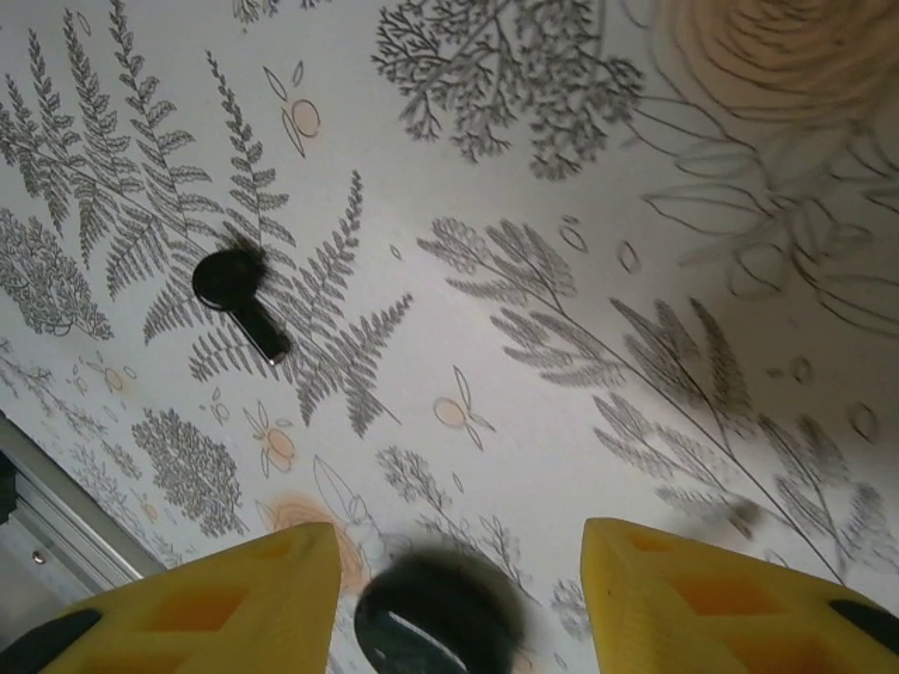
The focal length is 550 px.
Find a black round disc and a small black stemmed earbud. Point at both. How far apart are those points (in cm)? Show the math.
Black round disc: at (437, 618), depth ~ 14.6 cm
Small black stemmed earbud: at (242, 298), depth ~ 14.0 cm
Gap in the image plane ~ 9.9 cm
Depth gap = 14.6 - 14.0 = 0.6 cm
Straight-line distance = sqrt(gap in the image plane**2 + depth gap**2) = sqrt(9.9**2 + 0.6**2) = 9.9 cm
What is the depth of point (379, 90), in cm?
10.5
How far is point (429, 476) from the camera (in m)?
0.15
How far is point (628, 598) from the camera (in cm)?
7.1
